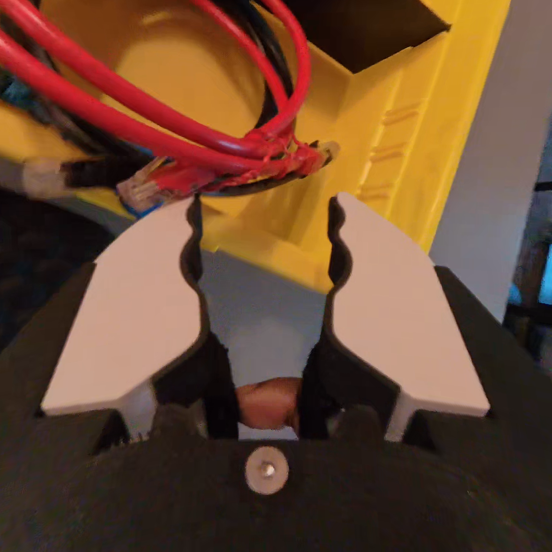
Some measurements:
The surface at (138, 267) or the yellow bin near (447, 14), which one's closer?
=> surface at (138, 267)
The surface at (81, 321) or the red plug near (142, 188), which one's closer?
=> surface at (81, 321)
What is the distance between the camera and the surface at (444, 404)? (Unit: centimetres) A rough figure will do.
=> 7
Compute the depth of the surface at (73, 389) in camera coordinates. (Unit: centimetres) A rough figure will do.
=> 7
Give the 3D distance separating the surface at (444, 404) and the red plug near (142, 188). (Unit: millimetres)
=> 100
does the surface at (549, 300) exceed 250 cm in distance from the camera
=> no
